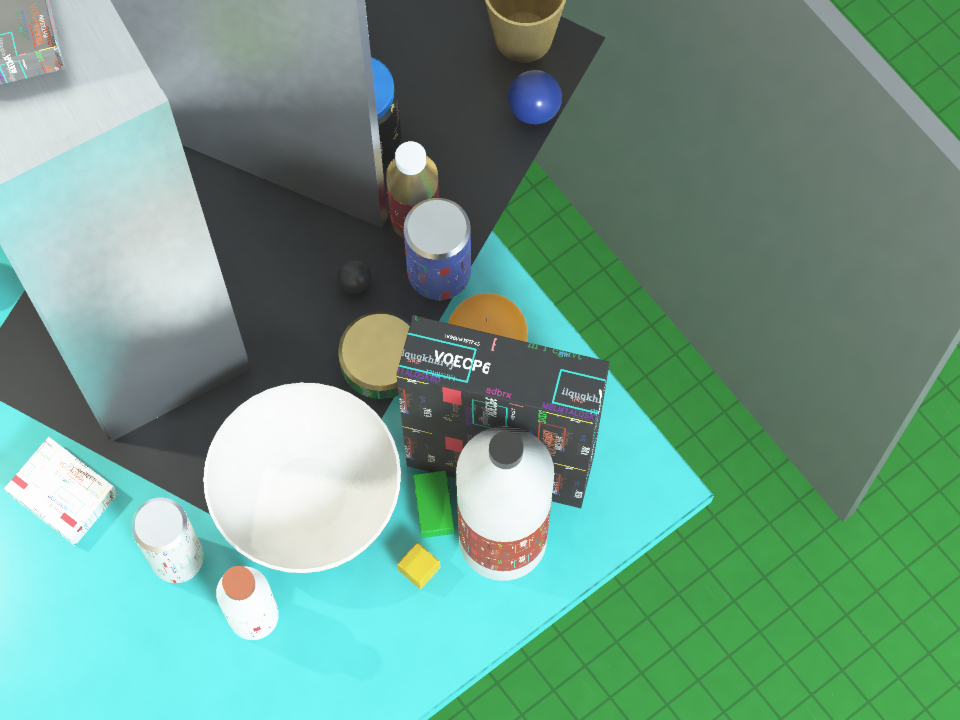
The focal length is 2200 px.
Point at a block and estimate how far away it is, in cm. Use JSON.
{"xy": [433, 504], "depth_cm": 218.2}
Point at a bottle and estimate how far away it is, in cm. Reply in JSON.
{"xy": [247, 602], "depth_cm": 205.2}
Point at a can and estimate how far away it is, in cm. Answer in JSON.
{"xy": [167, 540], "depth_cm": 205.6}
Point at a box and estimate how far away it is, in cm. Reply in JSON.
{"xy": [496, 392], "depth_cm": 193.8}
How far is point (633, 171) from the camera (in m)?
2.908
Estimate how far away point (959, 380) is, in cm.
314.7
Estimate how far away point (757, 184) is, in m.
2.560
